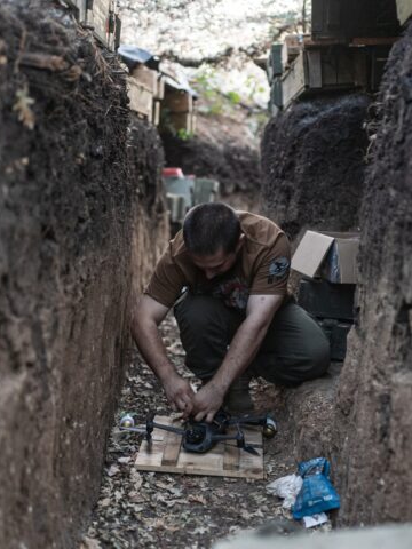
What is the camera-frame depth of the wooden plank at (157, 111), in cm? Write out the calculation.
Edges: (157, 100), (156, 125)
True size parallel to the image plane: about 30.9 cm
Size in pixels = sqrt((157 - 156)^2 + (125 - 100)^2) = 25 px
Focal length: about 640 px
Distance from the camera = focal length * true size / size in pixels = 640 * 30.9 / 25 = 791.0 cm
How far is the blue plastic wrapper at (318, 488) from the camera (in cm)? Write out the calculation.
Edges: (315, 457), (315, 514)
True size parallel to the image plane: about 27.5 cm
Size in pixels = 514 - 457 = 57 px
Distance from the camera = focal length * true size / size in pixels = 640 * 27.5 / 57 = 308.8 cm
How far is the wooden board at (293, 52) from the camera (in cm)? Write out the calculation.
Edges: (286, 35), (284, 69)
True size parallel to the image plane: about 34.3 cm
Size in pixels = sqrt((286 - 284)^2 + (69 - 35)^2) = 34 px
Distance from the camera = focal length * true size / size in pixels = 640 * 34.3 / 34 = 645.6 cm
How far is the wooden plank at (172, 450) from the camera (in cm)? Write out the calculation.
Edges: (175, 434), (168, 466)
True size parallel to the image plane: about 19.2 cm
Size in pixels = sqrt((175 - 168)^2 + (466 - 434)^2) = 33 px
Distance from the camera = focal length * true size / size in pixels = 640 * 19.2 / 33 = 372.4 cm
